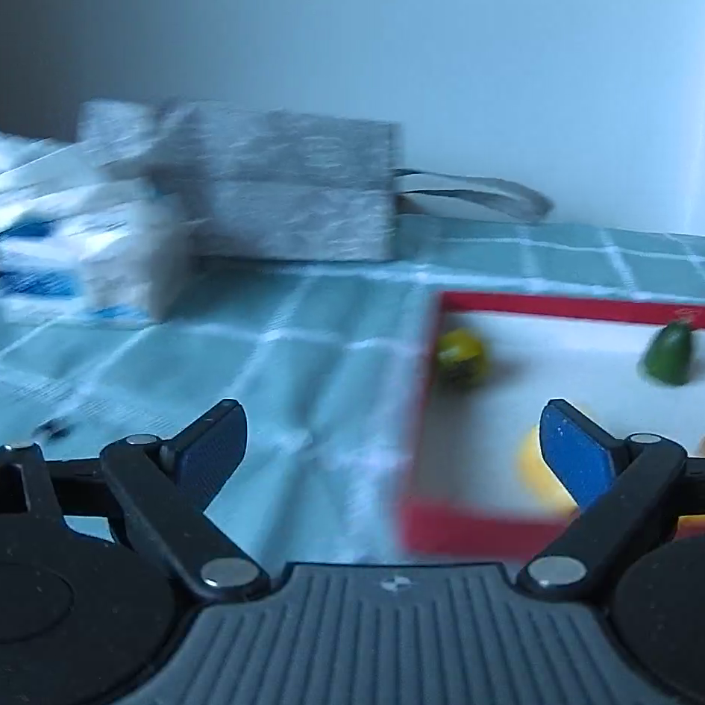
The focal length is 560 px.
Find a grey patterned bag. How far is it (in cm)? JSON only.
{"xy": [261, 183], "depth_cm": 45.9}
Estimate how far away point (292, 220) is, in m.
0.461
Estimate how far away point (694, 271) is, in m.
0.487
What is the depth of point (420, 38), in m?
0.687
